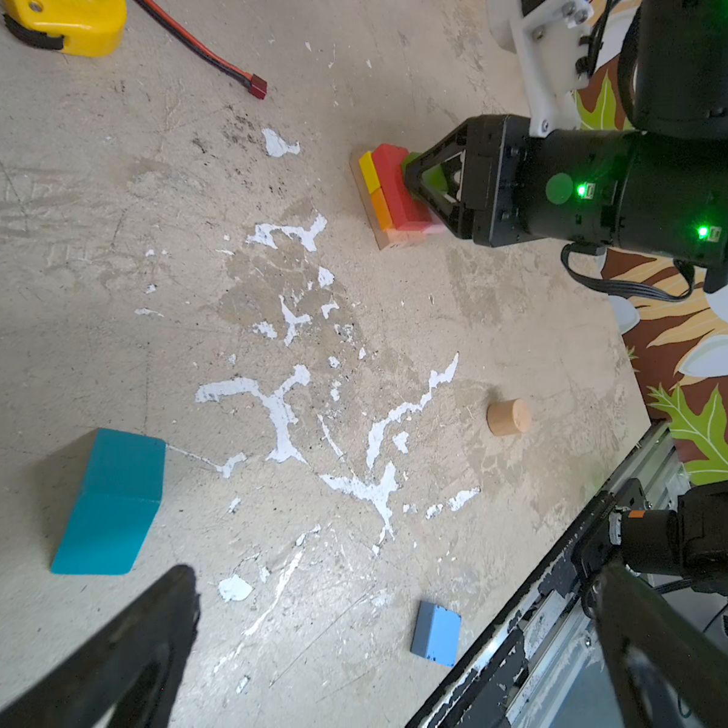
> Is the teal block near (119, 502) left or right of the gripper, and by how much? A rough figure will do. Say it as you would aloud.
One hundred fourteen millimetres to the left
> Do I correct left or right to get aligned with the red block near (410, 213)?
Right
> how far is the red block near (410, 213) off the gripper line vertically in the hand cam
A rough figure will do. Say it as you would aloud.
Forty millimetres up
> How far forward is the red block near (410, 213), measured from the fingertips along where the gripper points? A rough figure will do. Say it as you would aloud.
Two hundred sixty-six millimetres
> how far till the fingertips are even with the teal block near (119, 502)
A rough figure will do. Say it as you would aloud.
Sixty-six millimetres
